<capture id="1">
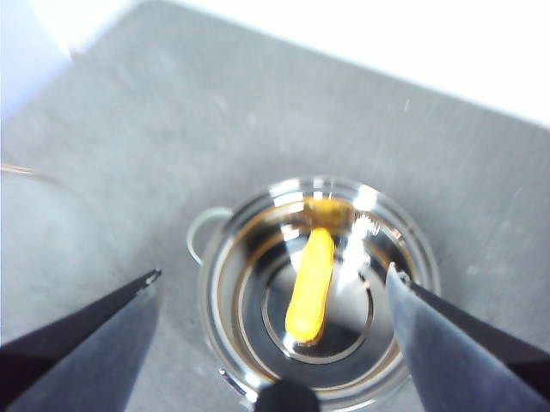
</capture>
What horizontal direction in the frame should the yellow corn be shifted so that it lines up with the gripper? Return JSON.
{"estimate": "left"}
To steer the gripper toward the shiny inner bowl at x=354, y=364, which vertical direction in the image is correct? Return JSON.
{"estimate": "down"}
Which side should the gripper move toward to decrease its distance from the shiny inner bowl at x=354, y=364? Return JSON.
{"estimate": "right"}
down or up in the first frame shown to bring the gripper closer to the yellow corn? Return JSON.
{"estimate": "down"}
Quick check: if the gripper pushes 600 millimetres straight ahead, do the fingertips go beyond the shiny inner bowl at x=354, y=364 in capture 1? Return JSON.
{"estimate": true}
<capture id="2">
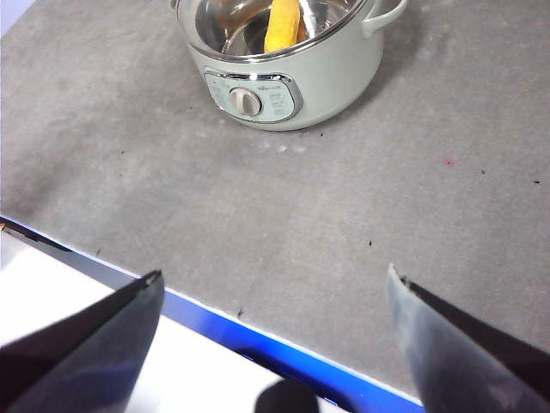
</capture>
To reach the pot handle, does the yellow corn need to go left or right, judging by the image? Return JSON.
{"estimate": "right"}
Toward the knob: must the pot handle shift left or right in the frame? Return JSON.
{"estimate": "left"}
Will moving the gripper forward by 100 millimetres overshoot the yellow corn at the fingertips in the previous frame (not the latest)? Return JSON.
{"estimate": false}
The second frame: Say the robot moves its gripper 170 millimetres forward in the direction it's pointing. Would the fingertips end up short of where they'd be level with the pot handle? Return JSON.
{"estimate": true}
